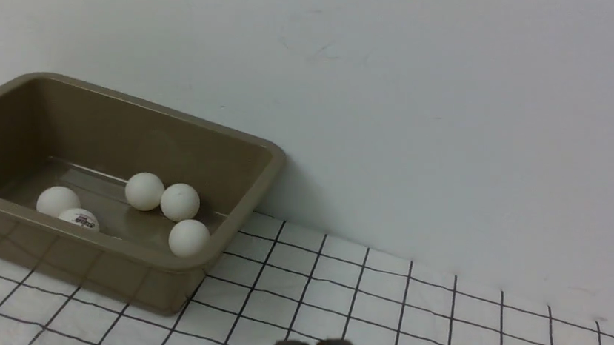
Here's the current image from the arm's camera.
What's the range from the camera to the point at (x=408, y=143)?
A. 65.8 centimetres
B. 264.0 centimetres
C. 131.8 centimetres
A
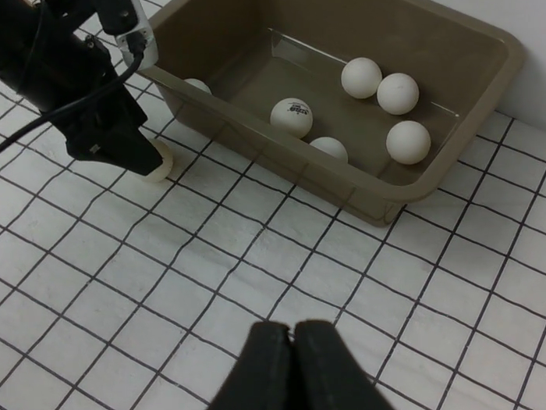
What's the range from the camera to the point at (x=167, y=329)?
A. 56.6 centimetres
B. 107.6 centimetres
A
